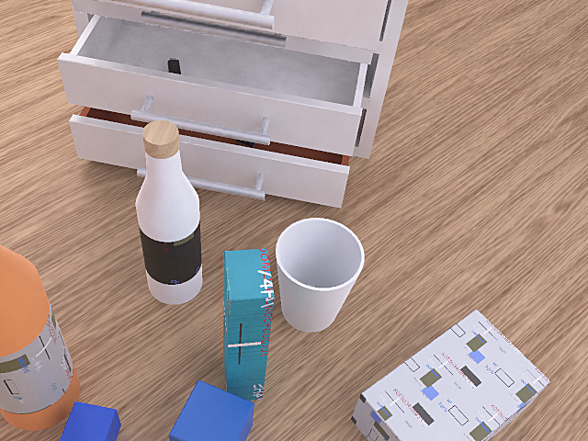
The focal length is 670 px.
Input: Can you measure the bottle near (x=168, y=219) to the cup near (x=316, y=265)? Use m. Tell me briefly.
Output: It's about 0.189 metres.
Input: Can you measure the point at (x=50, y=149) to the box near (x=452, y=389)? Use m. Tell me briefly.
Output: It's about 0.570 metres.
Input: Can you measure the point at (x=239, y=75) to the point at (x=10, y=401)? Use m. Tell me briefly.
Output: It's about 0.446 metres.
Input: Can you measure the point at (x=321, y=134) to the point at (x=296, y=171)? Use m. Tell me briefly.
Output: It's about 0.063 metres.
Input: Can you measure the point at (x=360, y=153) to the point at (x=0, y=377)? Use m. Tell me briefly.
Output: It's about 0.522 metres.
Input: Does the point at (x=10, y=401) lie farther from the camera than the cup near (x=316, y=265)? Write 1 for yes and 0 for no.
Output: 0
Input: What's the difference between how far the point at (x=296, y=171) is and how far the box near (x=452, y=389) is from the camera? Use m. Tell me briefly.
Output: 0.146 metres farther.
